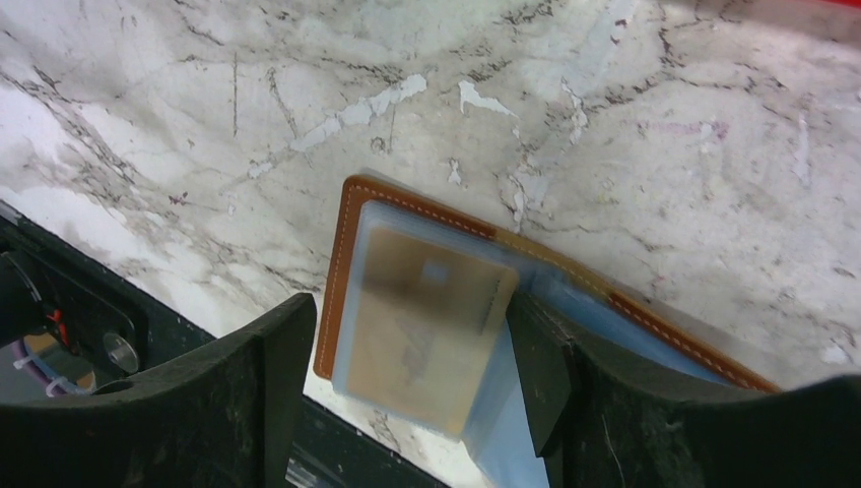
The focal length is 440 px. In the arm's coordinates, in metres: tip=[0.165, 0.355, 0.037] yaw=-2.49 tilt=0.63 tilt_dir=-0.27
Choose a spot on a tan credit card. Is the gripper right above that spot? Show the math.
Tan credit card: pixel (435, 297)
Where the gripper would land: (429, 284)
Gap right in the picture ≈ 0.002 m
Gap up in the picture ≈ -0.005 m
Picture right, in the arm's axes = (cos(yaw), sin(yaw)) = (cos(-2.49), sin(-2.49)) = (-0.795, -0.606)
Picture up, in the arm's axes = (-sin(yaw), cos(yaw)) = (0.606, -0.795)
Move = gap right · picture right + gap up · picture up = 0.002 · (-0.795, -0.606) + (-0.005) · (0.606, -0.795) = (-0.005, 0.003) m
Target = tip + move = (0.165, 0.355) + (-0.005, 0.003) = (0.160, 0.358) m
Distance to move = √((-0.005)² + 0.003²) = 0.006 m
Lined up (within 0.02 m)? 0.006 < 0.02, so yes
